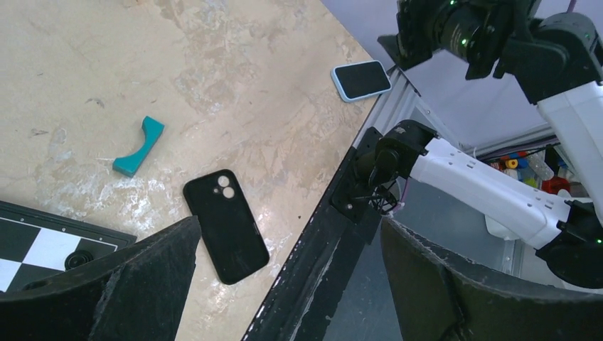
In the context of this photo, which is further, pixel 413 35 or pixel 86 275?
pixel 413 35

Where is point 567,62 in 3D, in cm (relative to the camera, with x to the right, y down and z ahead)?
(23.9, -10.1, 27.7)

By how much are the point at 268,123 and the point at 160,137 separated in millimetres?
169

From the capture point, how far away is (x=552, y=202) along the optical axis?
391 millimetres

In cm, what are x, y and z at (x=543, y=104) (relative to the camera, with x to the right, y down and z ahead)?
(24.2, -7.1, 30.8)

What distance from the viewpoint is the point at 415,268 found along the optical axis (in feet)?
0.330

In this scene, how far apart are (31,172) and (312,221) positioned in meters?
0.365

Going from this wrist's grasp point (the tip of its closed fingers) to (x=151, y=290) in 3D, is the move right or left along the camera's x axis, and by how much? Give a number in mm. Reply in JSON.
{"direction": "left", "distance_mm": 43}

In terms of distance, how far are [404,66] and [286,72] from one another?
0.684 ft

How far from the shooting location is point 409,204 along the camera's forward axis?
2.064 feet

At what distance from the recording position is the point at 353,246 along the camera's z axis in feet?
1.730

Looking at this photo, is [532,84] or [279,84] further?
[279,84]

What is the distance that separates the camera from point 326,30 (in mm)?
636

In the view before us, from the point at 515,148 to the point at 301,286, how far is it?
0.582m

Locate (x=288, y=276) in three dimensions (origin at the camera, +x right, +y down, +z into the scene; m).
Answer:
(-0.027, 0.155, 0.457)

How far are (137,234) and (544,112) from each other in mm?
477

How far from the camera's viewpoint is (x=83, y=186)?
354 mm

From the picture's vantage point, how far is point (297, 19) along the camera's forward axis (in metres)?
0.602

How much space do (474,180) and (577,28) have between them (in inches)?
7.77

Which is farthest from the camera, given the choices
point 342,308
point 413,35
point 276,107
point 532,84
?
point 276,107

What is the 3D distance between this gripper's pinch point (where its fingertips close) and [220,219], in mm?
299

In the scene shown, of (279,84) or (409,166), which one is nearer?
(409,166)

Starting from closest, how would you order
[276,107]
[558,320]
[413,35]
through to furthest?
1. [558,320]
2. [413,35]
3. [276,107]

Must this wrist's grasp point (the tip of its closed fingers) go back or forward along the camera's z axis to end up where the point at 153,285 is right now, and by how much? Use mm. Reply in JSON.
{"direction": "back", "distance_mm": 47}

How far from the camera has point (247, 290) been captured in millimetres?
424

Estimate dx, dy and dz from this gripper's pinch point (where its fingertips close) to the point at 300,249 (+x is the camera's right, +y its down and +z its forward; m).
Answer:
(-0.001, 0.095, 0.331)

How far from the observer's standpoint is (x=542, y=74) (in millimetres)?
291
